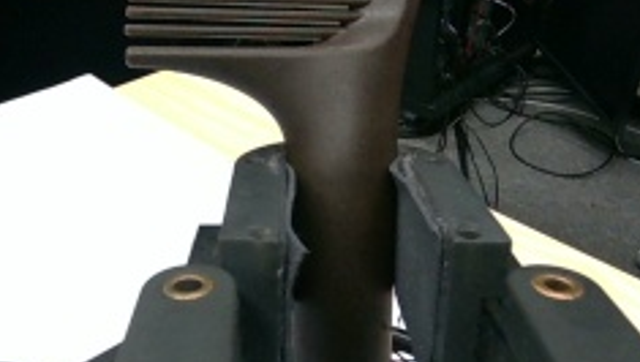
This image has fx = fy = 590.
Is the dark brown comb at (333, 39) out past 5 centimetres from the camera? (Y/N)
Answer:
Y
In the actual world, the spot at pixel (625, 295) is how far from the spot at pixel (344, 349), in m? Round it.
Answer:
0.28 metres
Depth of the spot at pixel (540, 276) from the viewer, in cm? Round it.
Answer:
7 centimetres
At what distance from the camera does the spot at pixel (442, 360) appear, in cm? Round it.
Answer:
8 centimetres
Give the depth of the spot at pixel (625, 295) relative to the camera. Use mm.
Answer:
326 millimetres
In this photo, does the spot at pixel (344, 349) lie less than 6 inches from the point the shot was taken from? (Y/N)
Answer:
Y
